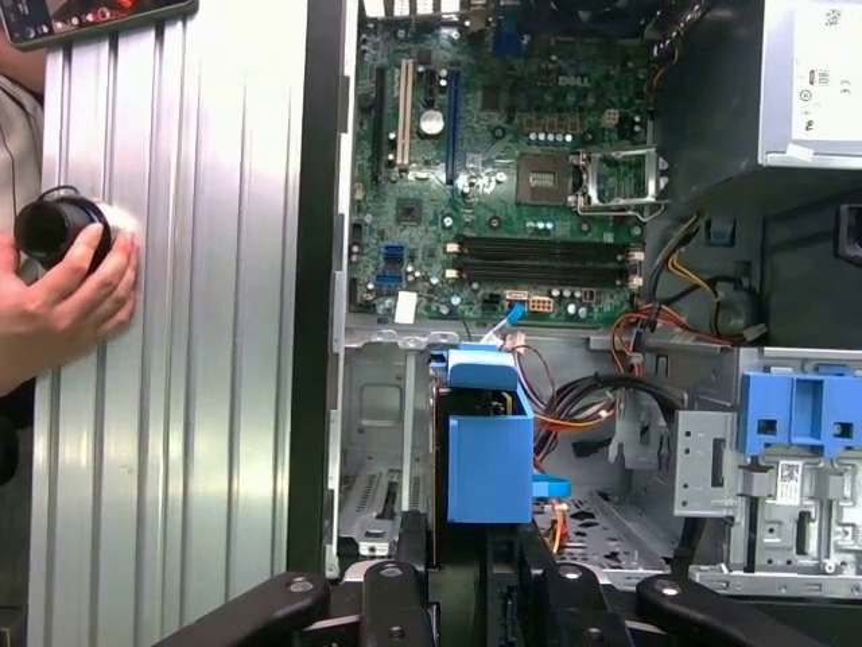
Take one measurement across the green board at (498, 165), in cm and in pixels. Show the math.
Physical span ≈ 21.9 cm
Edges: (491, 320), (504, 57)
Span in the image = √((504 − 491)² + (320 − 57)²) = 263 px
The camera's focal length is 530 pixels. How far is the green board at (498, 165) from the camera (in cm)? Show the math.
Depth = focal length × physical span ÷ span in the image = 530 × 21.9 ÷ 263 = 44.1 cm
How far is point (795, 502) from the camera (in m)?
0.30
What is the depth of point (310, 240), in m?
0.29
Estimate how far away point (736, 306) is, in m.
0.45
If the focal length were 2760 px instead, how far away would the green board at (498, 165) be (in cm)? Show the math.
Depth = focal length × physical span ÷ span in the image = 2760 × 21.9 ÷ 263 = 229.8 cm
